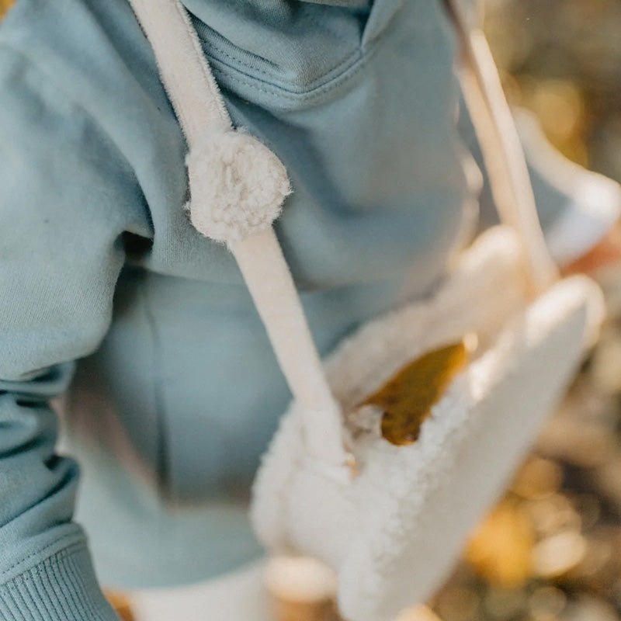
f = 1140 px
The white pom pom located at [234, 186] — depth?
46.3 cm.

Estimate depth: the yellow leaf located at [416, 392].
Its depth is about 53.5 cm.

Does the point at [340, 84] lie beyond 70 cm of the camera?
no

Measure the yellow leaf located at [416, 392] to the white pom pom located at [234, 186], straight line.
Close to 14.0 cm.

